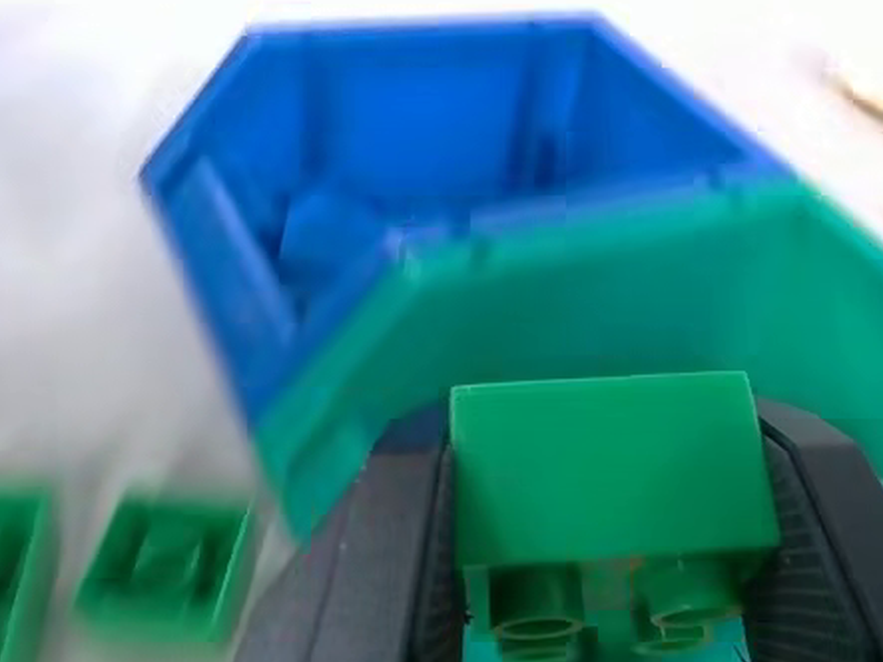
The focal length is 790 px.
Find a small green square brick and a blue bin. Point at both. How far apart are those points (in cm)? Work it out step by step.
Small green square brick: pixel (170, 573), depth ≈ 16.8 cm
Blue bin: pixel (337, 150), depth ≈ 26.6 cm
Gap in the image plane ≈ 11.6 cm
Depth gap = 26.6 - 16.8 = 9.8 cm
Straight-line distance = √(gap in the image plane² + depth gap²) = √(11.6² + 9.8²) = 15.2 cm
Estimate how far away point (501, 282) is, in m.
0.175
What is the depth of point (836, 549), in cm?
6.5
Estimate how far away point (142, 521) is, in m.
0.174
